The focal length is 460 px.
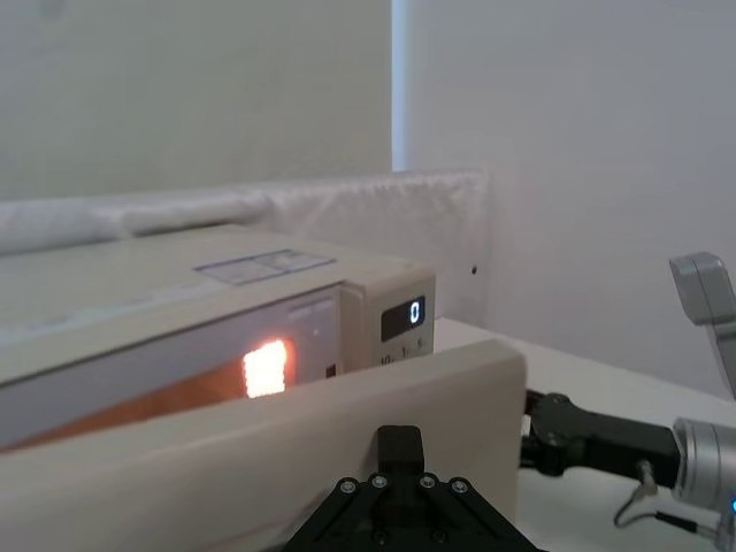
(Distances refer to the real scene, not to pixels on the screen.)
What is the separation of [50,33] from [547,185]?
770 millimetres

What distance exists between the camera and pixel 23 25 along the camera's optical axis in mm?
462

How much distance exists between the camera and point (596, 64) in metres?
0.760

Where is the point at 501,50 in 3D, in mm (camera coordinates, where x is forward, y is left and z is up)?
(846, -242, 423)

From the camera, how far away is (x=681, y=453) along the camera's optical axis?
301mm

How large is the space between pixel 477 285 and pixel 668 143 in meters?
0.420

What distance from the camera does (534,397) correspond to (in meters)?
0.380

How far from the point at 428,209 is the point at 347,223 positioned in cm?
19.8

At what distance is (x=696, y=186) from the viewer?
713mm

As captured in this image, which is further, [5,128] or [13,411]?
[5,128]

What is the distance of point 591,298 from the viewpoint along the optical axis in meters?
0.843

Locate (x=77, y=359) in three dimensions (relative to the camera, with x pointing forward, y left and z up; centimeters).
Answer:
(19.0, 12.4, -3.5)

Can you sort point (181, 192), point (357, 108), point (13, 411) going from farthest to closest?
point (357, 108) > point (181, 192) > point (13, 411)

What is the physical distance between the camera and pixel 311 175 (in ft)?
2.683

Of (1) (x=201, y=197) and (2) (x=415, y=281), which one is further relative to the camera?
(1) (x=201, y=197)

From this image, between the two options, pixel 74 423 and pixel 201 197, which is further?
pixel 201 197

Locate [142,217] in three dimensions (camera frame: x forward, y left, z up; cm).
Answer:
(46.1, 23.4, 5.9)

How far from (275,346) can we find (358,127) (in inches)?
27.44

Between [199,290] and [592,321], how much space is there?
77.1 cm

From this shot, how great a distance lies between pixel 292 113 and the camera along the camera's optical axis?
758 mm

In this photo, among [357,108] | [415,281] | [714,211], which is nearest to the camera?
[415,281]

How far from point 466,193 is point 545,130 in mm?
180

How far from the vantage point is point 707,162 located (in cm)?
69.8
